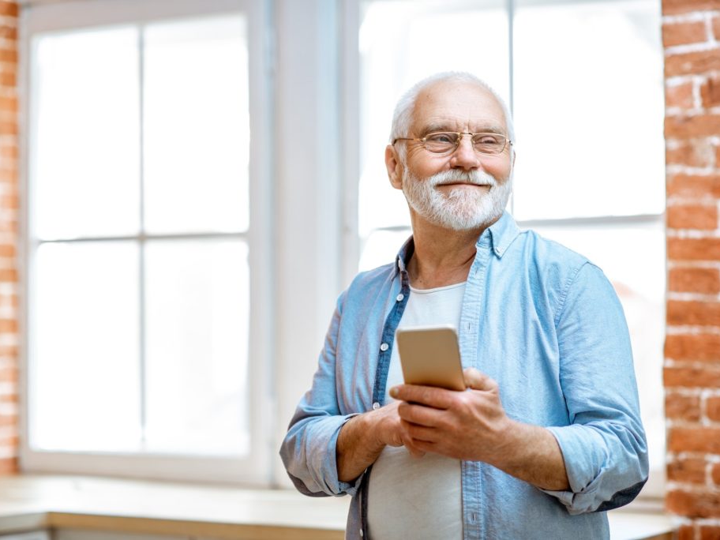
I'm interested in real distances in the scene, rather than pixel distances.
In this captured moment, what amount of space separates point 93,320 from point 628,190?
181 centimetres

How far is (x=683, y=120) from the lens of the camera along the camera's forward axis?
7.90 feet

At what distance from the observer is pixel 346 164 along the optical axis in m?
2.98

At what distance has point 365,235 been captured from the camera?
117 inches

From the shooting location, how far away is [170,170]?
322cm

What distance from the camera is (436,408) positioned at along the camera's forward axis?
1.44 metres

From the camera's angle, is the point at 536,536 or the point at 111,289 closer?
the point at 536,536

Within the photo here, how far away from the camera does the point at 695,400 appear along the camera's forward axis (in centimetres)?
237

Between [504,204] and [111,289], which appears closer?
[504,204]

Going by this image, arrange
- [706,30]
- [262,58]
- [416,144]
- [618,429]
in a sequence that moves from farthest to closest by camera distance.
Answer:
1. [262,58]
2. [706,30]
3. [416,144]
4. [618,429]

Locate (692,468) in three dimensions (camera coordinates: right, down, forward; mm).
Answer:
(830, 495, 2387)

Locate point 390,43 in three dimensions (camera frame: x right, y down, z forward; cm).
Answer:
(9, -70, 298)

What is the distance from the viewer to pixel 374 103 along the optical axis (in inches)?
118

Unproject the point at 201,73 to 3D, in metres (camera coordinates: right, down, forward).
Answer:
(-0.53, -0.65, 3.20)

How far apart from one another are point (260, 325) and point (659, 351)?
120 cm

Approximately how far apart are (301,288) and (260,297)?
0.14 m

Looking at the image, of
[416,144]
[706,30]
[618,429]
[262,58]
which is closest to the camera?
[618,429]

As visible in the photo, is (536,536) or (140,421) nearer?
(536,536)

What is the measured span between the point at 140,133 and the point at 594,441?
2.20 m

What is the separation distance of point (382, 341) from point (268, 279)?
4.28 ft

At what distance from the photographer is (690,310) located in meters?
2.39

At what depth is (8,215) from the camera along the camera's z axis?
3345 millimetres

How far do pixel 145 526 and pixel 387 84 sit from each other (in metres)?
1.48
